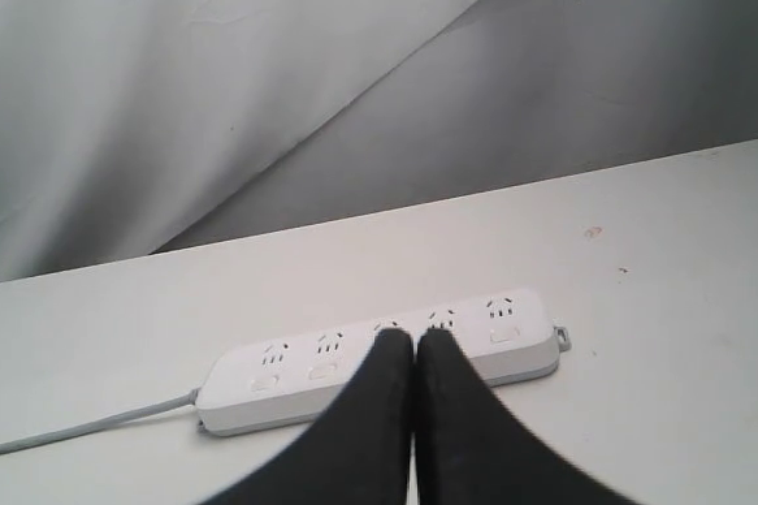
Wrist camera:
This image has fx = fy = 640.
the power strip at pixel (278, 382) side relative to gripper (left/right) = left
fingers to the power strip at pixel (278, 382) forward along the approach axis = 10.6 inches
